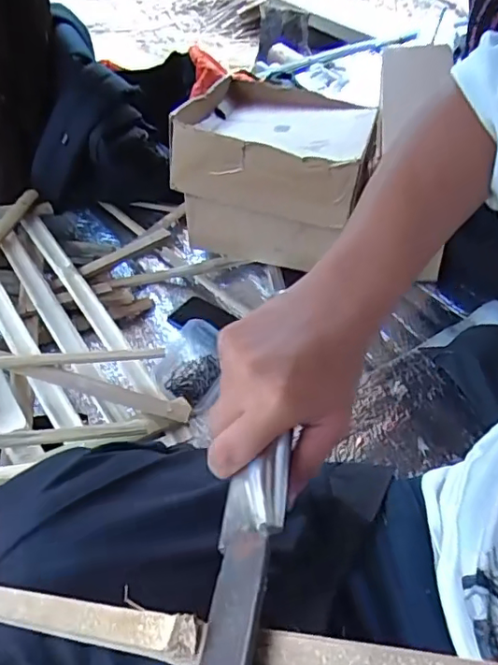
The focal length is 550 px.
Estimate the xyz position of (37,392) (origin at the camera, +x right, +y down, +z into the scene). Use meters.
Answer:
(-0.231, 0.065, 0.608)

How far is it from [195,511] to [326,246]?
519 millimetres

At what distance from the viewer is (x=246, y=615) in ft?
0.79

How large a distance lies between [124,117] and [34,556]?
664mm

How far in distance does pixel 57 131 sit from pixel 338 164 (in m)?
0.41

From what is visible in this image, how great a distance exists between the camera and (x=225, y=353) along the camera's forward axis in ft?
1.04

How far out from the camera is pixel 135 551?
36.4 centimetres

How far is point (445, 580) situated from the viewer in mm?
383

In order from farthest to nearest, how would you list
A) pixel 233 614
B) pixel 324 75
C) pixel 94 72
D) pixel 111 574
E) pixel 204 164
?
pixel 324 75 → pixel 94 72 → pixel 204 164 → pixel 111 574 → pixel 233 614

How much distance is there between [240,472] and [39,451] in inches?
13.10

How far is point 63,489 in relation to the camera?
1.275 feet

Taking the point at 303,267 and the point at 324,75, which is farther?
the point at 324,75

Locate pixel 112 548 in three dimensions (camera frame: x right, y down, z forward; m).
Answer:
(-0.090, 0.142, 0.364)

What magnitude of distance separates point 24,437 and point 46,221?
0.44 m

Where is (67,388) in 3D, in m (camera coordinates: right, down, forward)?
(-0.197, 0.061, 0.604)

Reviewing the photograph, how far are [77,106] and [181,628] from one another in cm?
72.4

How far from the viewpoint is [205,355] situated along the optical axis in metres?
0.74

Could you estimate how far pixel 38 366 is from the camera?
2.022ft

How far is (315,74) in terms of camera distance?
1.50m

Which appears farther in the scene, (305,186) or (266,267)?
(266,267)

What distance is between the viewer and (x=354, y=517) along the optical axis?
0.43 metres

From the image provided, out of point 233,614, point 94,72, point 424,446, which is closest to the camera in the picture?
point 233,614

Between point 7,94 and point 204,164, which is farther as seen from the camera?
point 7,94
